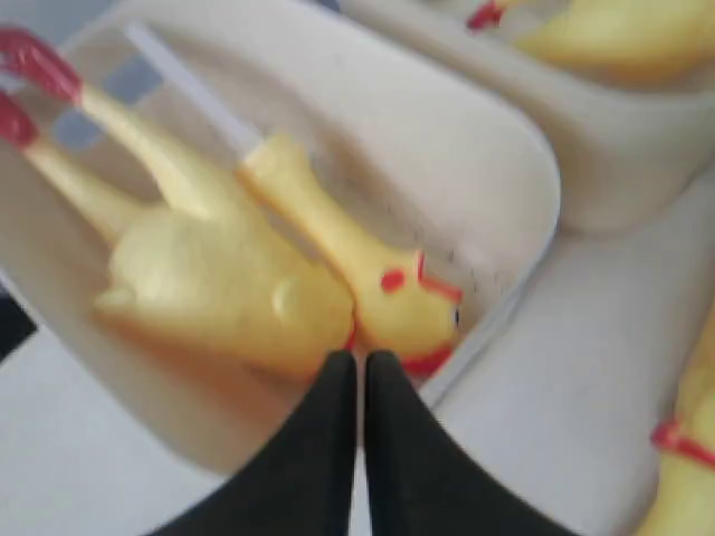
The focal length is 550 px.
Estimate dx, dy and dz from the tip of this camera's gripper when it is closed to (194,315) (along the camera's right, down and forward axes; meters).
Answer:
(-0.073, 0.000, 0.125)

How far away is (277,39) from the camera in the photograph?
0.300 meters

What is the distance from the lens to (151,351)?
231mm

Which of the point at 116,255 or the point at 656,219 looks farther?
the point at 656,219

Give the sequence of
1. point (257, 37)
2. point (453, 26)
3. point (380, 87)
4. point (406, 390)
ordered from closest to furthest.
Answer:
point (406, 390) → point (453, 26) → point (380, 87) → point (257, 37)

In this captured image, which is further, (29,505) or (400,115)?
(29,505)

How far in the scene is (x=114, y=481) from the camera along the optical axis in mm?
323

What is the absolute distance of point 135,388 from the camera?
19.8cm

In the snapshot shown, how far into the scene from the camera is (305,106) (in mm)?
339

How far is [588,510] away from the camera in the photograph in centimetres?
27.1

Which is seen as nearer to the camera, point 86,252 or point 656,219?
point 86,252

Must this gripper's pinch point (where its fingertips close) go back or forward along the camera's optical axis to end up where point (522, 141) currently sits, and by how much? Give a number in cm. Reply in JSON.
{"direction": "forward", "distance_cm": 8.4}

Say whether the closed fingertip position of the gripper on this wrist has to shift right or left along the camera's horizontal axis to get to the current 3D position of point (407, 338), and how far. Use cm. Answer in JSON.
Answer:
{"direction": "right", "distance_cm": 2.3}

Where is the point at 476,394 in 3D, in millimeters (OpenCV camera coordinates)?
(66, 84, 305)

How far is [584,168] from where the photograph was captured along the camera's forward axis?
260 millimetres

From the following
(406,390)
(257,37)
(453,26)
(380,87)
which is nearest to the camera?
(406,390)

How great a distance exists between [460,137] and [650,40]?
105 millimetres

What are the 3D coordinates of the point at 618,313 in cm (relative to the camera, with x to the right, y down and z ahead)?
(14.6, 3.9, 31.0)

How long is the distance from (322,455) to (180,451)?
11.6 centimetres

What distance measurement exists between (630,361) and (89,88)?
0.301m

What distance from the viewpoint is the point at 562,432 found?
28.8 centimetres

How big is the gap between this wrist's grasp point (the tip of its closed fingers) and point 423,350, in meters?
0.158

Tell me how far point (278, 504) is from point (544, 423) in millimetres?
259

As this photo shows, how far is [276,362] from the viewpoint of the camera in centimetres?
25.9

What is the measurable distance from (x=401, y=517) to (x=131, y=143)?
0.743 feet

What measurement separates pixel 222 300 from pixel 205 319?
0.44 inches

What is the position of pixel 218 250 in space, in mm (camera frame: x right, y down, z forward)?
(-62, 3, 247)
